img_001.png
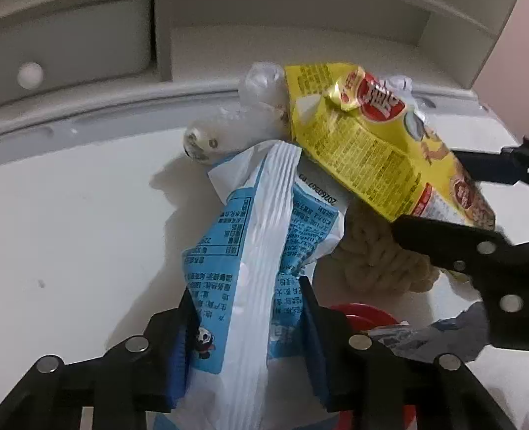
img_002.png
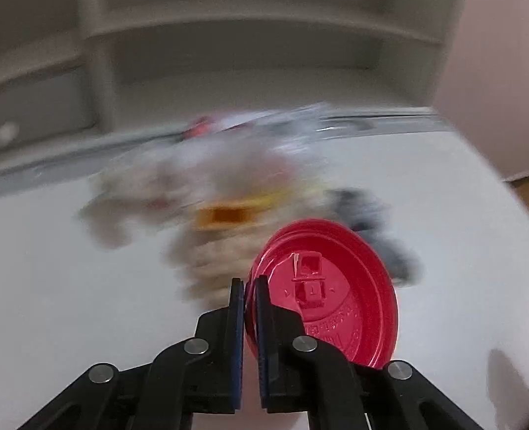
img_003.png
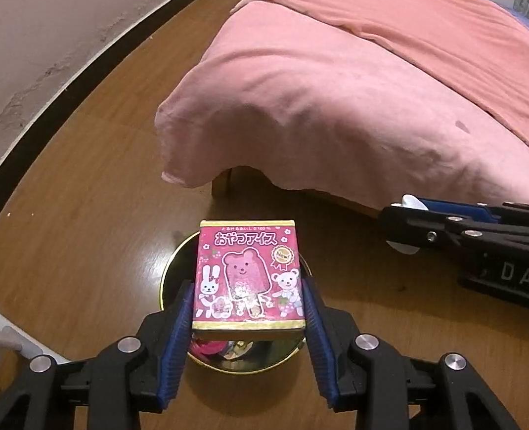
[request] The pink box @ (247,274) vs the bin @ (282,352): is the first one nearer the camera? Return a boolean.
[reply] true
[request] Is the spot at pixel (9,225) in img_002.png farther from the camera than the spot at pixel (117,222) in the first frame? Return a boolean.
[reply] true
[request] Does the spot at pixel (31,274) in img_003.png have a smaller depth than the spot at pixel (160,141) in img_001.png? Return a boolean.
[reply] false
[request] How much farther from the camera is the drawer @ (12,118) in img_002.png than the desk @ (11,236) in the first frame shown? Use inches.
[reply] 4 inches
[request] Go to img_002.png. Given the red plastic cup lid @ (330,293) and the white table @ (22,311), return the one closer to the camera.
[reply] the red plastic cup lid
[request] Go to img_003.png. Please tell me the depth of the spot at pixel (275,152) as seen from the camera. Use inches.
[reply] about 18 inches
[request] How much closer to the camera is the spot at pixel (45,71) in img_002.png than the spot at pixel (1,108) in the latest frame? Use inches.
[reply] 12 inches
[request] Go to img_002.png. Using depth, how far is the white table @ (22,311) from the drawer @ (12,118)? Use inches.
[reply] about 9 inches
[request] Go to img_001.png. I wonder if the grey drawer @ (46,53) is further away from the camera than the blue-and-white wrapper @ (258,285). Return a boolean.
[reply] true
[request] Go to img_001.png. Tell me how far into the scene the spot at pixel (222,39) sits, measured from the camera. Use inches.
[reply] about 13 inches
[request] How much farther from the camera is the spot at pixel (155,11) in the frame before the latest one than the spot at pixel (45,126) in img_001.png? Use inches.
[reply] 3 inches
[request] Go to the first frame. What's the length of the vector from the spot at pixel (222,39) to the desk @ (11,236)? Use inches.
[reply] about 12 inches
